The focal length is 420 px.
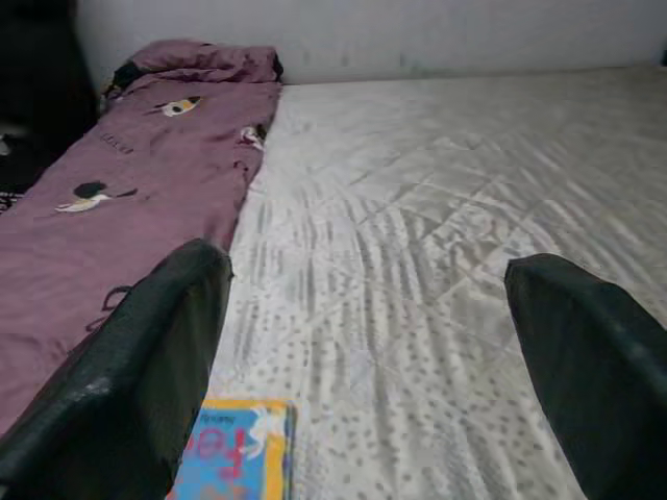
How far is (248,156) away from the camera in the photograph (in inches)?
33.93

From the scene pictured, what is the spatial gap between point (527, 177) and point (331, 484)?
25.57 inches

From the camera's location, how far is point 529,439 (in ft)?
1.235

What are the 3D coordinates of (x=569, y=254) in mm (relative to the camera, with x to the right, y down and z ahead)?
(325, 13, 591)

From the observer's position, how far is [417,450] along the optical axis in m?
0.372

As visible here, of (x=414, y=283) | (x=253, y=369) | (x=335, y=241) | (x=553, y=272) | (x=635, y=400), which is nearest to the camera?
(x=635, y=400)

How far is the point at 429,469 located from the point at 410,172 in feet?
1.863

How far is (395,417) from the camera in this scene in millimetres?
399

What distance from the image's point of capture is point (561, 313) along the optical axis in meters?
0.080

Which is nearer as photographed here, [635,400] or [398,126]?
[635,400]

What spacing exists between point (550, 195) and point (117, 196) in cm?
75.2

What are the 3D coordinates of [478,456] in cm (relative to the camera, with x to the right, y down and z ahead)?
(12.3, 18.2, 36.5)

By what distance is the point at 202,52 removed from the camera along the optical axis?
1.235 m

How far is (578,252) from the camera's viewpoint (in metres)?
0.593

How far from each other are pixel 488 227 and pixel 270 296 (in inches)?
13.74

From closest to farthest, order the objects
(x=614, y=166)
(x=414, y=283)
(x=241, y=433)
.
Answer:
1. (x=241, y=433)
2. (x=414, y=283)
3. (x=614, y=166)

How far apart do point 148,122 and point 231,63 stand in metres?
0.354

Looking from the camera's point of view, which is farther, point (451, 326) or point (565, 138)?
point (565, 138)

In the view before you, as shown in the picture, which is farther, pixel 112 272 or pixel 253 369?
pixel 112 272

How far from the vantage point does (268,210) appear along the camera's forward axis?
71.6 cm

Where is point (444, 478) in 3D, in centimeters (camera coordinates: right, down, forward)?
(9.0, 19.4, 35.2)

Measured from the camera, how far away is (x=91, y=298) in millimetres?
515

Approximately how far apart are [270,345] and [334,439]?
132 mm
